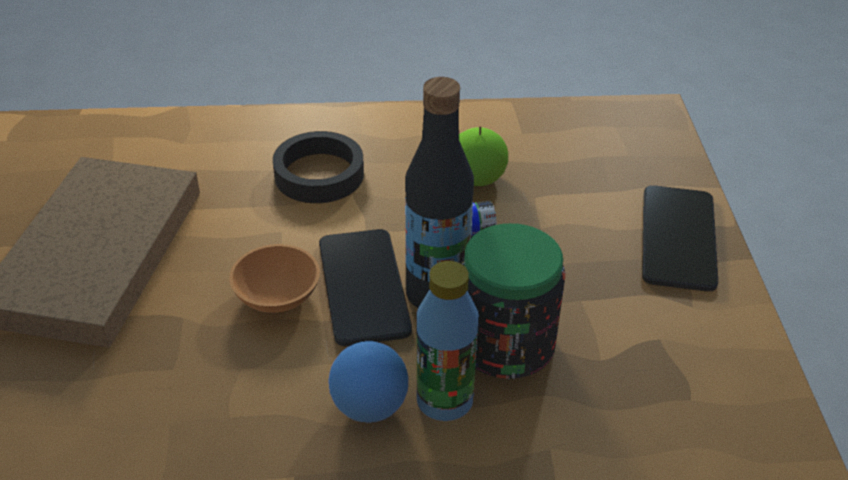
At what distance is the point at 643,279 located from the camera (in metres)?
0.978

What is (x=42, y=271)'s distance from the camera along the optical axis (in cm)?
94.0

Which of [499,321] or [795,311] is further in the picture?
[795,311]

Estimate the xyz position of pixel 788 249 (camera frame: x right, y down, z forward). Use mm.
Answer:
(746, 19, 2062)

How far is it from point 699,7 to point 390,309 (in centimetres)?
216.2

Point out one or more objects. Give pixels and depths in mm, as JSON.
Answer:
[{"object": "bottle", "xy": [446, 344], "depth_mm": 788}, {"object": "phone", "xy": [679, 239], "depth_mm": 1014}]

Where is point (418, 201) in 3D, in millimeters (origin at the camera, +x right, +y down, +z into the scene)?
(-5, -33, 863)

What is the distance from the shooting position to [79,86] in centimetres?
249.0

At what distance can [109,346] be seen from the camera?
2.976ft

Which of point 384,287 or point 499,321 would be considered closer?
point 499,321

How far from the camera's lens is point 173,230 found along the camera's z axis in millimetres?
1016

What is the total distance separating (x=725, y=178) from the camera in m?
2.236

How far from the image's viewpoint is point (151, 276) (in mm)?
979

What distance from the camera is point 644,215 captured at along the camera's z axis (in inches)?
41.05

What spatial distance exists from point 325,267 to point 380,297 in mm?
68

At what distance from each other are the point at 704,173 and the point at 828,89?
159.3cm

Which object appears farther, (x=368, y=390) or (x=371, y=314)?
(x=371, y=314)

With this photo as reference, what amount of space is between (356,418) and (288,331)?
0.455 feet
